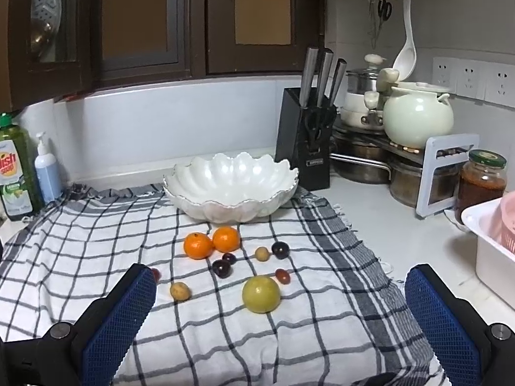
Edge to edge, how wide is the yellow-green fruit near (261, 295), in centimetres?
Maybe 4.8 centimetres.
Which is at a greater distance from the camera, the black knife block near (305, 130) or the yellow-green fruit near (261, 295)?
the black knife block
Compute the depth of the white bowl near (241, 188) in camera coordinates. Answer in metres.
About 0.717 metres from the camera.
